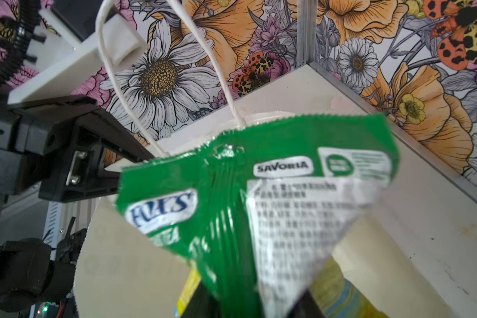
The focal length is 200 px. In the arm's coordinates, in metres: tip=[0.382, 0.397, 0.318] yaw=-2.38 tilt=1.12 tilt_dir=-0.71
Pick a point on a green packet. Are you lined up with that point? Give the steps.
Green packet: pixel (251, 205)
Going straight down, the gripper lands at: (248, 264)
Gap right in the picture ≈ 0.010 m
Gap up in the picture ≈ 0.009 m
Picture right, in the arm's axes = (cos(yaw), sin(yaw)) = (cos(-2.38), sin(-2.38)) = (-0.724, -0.690)
Picture up, in the arm's axes = (-sin(yaw), cos(yaw)) = (0.690, -0.724)
Move = gap right × picture right + gap up × picture up = 0.010 × (-0.724, -0.690) + 0.009 × (0.690, -0.724) = (-0.001, -0.013) m
Goal = tip + move = (0.382, 0.397) + (-0.001, -0.013) = (0.381, 0.384) m
Distance to move = √((-0.001)² + (-0.013)²) = 0.013 m
Lined up (within 0.02 m)? 0.013 < 0.02, so yes
